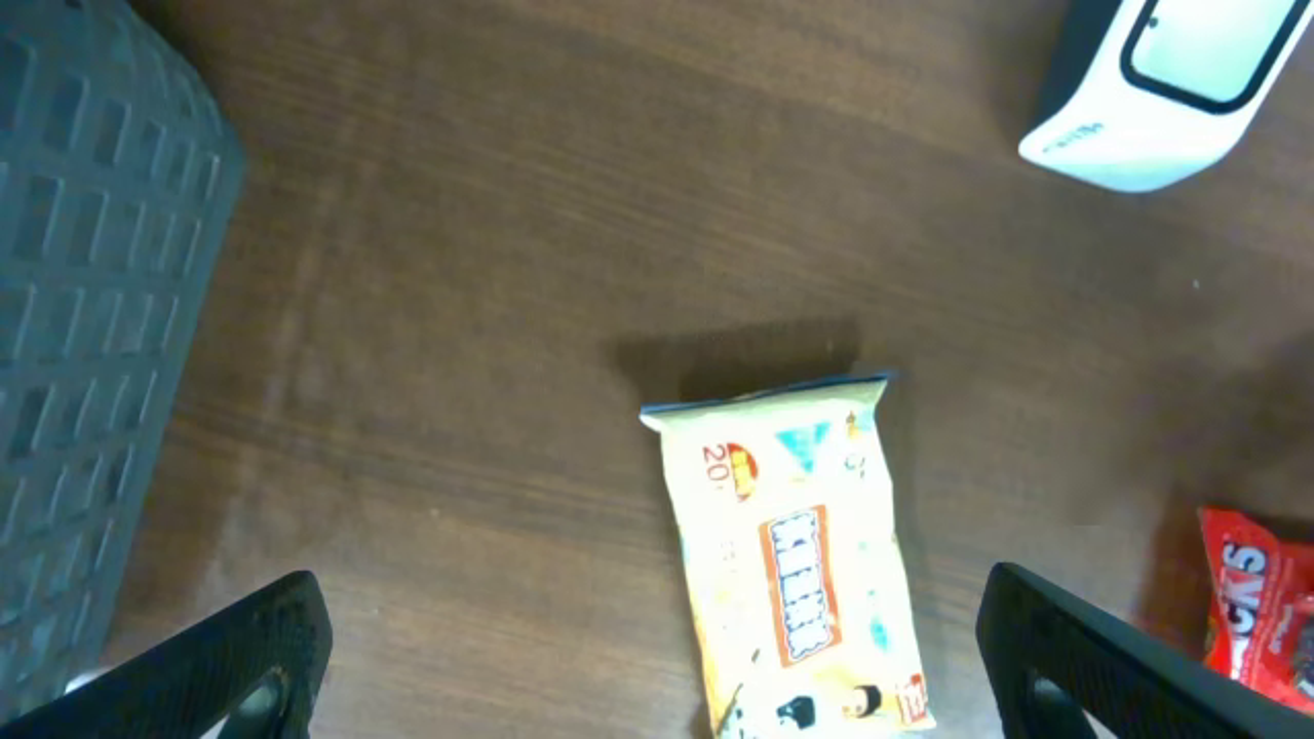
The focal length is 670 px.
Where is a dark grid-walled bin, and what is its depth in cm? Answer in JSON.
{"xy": [120, 152], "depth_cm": 24.0}
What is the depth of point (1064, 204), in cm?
39.8
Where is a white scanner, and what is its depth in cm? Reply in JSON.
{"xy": [1165, 68], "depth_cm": 33.0}
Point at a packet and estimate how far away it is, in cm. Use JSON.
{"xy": [773, 460], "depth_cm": 34.7}
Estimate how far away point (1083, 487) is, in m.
0.404
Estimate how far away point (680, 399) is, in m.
0.381
